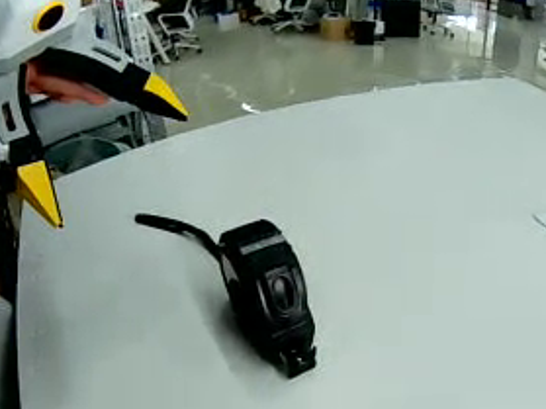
| the surface at (143, 366) vs the surface at (302, 32) closest | surface at (143, 366) |
| the surface at (229, 241) observed depth (cm) | 29.2 |
| the surface at (104, 386) camera depth (cm) | 28.0 |
